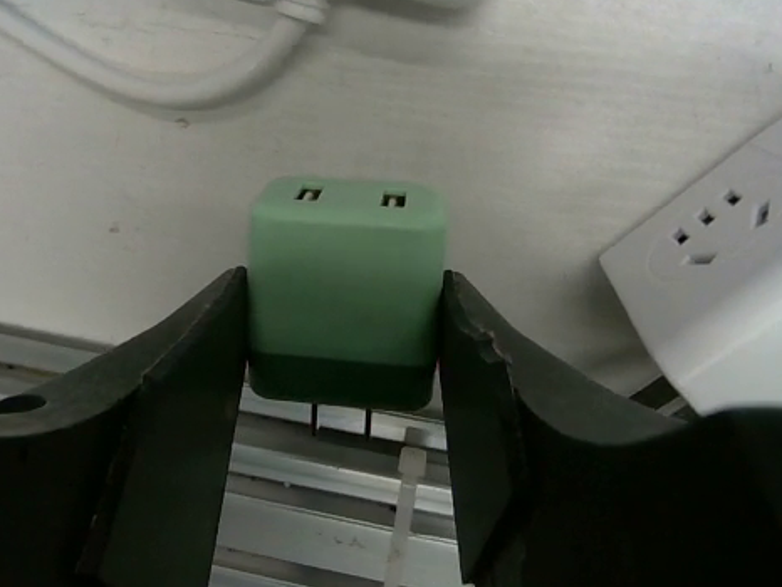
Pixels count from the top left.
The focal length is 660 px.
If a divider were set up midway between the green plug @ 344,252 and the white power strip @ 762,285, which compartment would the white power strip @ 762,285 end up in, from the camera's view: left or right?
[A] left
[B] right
B
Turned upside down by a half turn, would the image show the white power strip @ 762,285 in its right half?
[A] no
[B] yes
A
